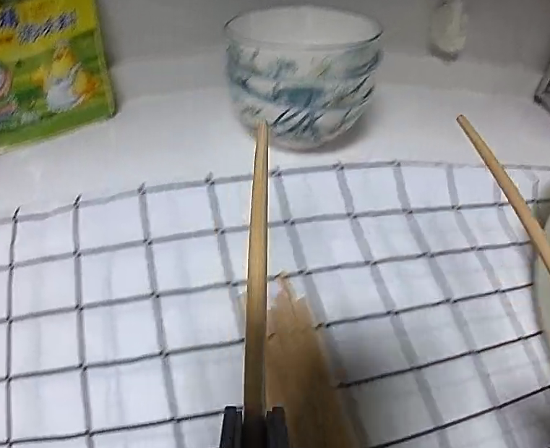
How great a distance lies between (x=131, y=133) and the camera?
1.223 feet

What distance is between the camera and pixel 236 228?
0.972 feet

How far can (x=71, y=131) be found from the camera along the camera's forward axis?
0.369 metres

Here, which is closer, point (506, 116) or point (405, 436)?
point (405, 436)

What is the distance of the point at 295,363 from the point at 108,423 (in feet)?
0.356

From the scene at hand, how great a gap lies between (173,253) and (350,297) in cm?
11.6

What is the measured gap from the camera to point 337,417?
0.722 ft

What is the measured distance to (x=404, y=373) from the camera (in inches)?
9.61

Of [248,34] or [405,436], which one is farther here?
[248,34]

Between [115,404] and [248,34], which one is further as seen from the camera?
[248,34]

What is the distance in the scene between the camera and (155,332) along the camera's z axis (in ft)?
0.799

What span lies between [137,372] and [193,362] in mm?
32

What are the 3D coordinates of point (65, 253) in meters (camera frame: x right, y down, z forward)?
(-0.137, 0.015, 0.267)

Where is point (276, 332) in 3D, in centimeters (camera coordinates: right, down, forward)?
(0.1, 6.3, 25.1)

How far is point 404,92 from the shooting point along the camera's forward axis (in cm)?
47.5

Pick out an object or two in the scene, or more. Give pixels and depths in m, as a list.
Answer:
- yellow-green refill pouch (34, 41): 0.316 m
- stacked patterned bowls (303, 77): 0.293 m

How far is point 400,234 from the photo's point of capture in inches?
12.44

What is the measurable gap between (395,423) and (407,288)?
95mm
